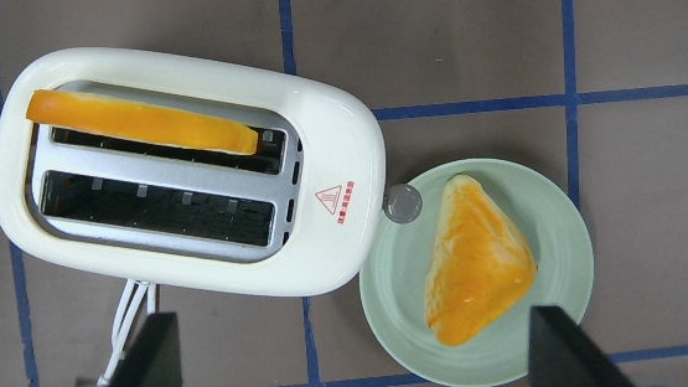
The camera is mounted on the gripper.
fingers-to-white two-slot toaster at pixel column 331, row 139 vertical offset, tool frame: Up: 0.028 metres
fingertips to the white two-slot toaster at pixel column 331, row 139 along approach axis: 0.169 metres
